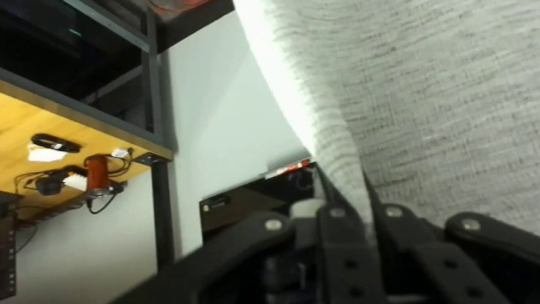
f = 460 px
[request] depth from camera for point (x=306, y=163)
Give it in feet. Don't use digits.
[reply] Six feet
[request] Estimate depth: point (x=38, y=300). Give it in feet. Don't use digits.
[reply] Seven feet
[request] What's the distance from my viewpoint to point (x=195, y=104)? Give it in feet. Don't use digits.
[reply] Seven feet
[request] Under 10 feet from the camera, point (x=257, y=202)? Write 1 for yes and 0 for no.
[reply] 1
[request] From where this photo was taken, how far away is point (x=61, y=218)? Give it in feet. Don't use digits.
[reply] Eight feet
[request] What's the distance from my viewpoint to point (x=135, y=49)? Give it in feet. Don't use digits.
[reply] Seven feet
